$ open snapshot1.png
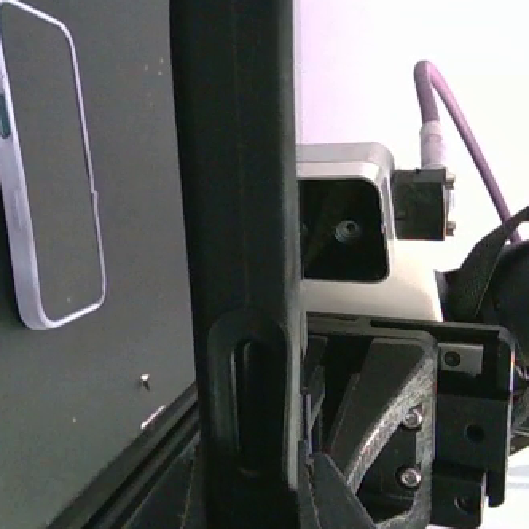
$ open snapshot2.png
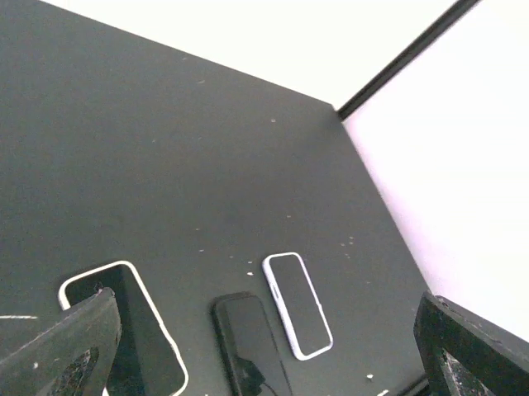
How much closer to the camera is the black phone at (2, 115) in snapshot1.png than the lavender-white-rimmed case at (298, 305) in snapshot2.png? 8.0 in.
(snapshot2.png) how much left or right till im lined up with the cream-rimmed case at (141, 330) 5.3 in left.
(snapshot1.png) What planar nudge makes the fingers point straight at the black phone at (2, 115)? 4.3 in left, 0.6 in up.
